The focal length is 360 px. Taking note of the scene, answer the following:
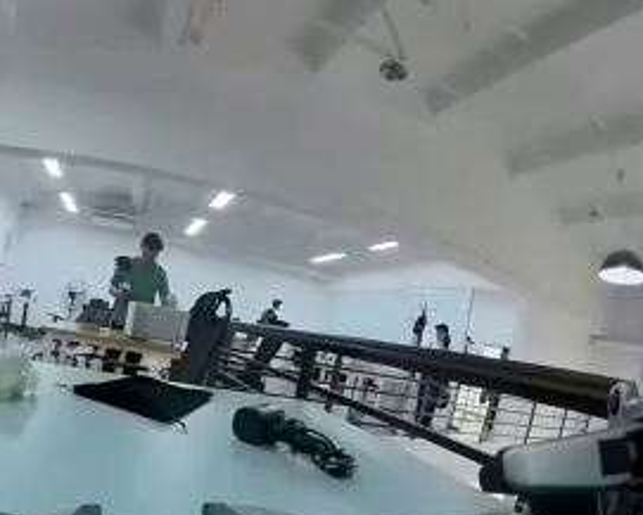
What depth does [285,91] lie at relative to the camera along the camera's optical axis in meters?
3.42

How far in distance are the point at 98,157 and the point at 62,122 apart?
0.45 metres

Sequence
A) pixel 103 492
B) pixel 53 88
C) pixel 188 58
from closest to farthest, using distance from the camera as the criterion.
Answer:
pixel 103 492
pixel 53 88
pixel 188 58

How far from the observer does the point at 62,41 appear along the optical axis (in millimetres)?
2448

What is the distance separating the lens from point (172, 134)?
2809 millimetres

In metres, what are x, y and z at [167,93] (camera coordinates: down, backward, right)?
(-1.455, -2.846, -1.180)

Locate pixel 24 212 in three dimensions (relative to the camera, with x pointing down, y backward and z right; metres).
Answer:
(-0.922, -4.191, -4.265)

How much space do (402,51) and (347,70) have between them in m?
1.11

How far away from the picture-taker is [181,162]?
2.81 meters

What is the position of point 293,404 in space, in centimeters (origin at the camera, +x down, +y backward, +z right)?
(46.8, -112.4, -6.9)

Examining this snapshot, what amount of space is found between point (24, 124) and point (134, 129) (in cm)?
90.9

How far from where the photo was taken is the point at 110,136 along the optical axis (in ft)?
8.34

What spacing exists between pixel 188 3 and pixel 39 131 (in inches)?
61.61

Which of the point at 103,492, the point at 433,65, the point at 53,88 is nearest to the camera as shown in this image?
the point at 103,492

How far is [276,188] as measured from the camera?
3.21 m

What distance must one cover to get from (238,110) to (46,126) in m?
1.64

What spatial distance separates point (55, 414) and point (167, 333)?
1.95m

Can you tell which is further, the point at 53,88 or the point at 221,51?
the point at 221,51

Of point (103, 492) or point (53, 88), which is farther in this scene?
point (53, 88)

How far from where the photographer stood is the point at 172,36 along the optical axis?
9.224ft

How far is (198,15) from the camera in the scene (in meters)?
2.65

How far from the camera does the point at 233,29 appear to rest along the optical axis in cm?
308.8

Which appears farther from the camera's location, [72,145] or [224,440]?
[72,145]
